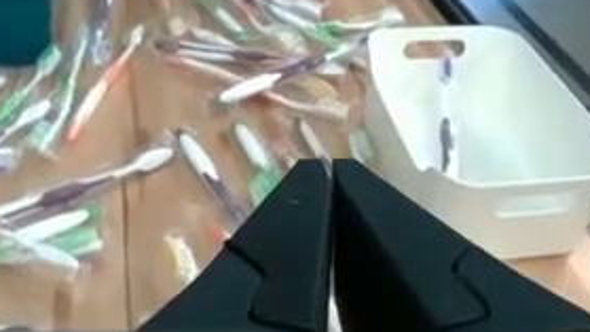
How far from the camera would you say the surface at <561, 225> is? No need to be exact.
About 48cm

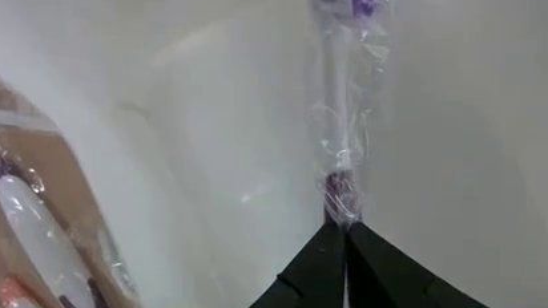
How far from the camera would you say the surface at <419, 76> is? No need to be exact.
About 16cm

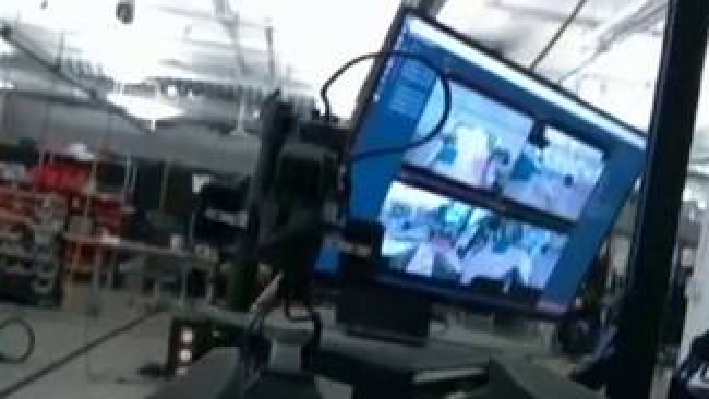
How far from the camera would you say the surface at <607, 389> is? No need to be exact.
About 75cm

